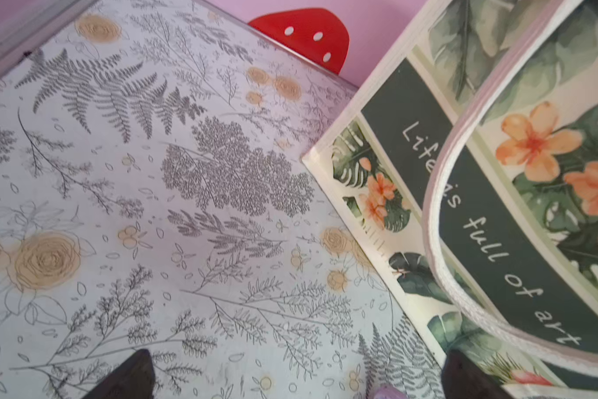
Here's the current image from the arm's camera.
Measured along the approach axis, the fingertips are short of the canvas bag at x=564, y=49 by 11.2 cm.
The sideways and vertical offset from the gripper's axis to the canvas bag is 14.2 cm right and 8.1 cm up.
